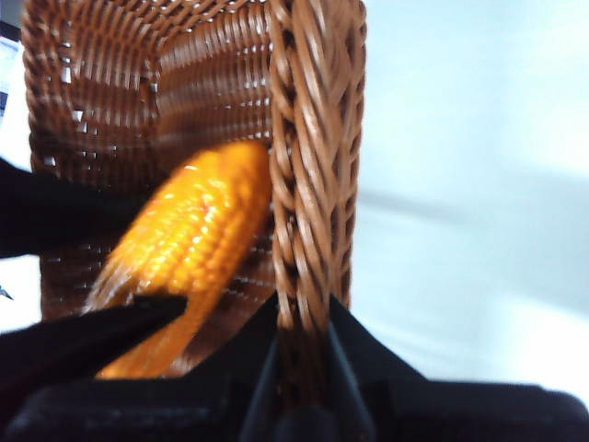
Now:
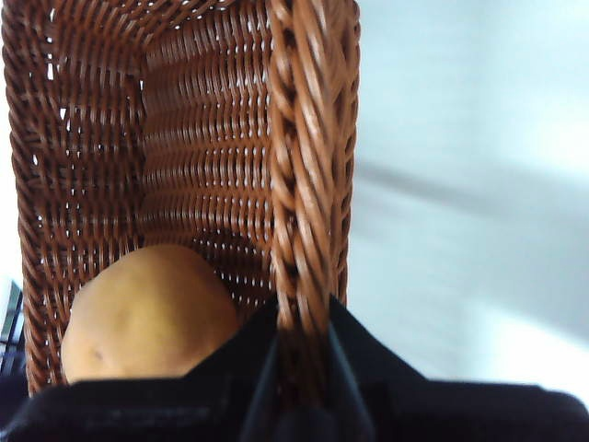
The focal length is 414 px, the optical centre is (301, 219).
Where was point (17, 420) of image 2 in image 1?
on the gripper
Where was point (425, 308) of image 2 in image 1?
[401, 314]
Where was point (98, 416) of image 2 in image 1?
on the gripper
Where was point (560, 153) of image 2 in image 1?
[492, 178]
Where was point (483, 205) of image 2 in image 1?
[439, 225]
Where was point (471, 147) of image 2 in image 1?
[425, 179]
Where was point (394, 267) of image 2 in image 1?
[374, 282]
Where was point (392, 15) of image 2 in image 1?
hidden
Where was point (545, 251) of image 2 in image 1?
[488, 258]
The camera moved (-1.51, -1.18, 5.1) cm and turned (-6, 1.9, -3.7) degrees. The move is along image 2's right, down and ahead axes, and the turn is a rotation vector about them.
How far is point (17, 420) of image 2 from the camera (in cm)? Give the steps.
Match in image 1: it moves with the camera, so can't triangulate
Depth by eye: about 5.4 cm
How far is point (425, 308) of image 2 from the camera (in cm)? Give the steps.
Match in image 1: (401, 314)
Lens distortion: small
Without the rotation = (401, 314) rotated by (6, -1.9, 3.7) degrees = (380, 274)
Disparity in x = 380 - 425 = -45 px
Pixels from centre = 380 - 301 = 79 px
Depth = (focal length * move right - pixels from centre * move ahead) / disparity = (414 * (-1.51) - 79 * 5.1) / (-45) = (-625.14 - 402.9) / (-45) = -1028.04 / (-45) = 22.8 cm
